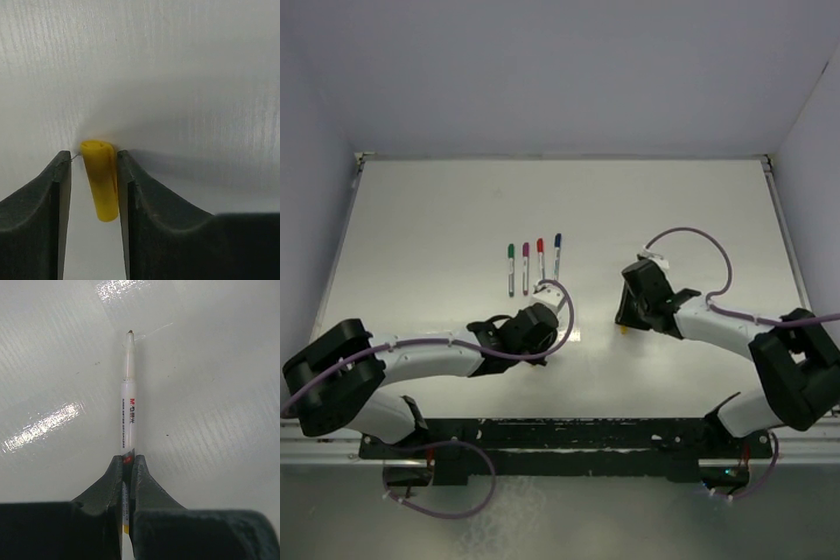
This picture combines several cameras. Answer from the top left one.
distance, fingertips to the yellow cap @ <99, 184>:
13 millimeters.
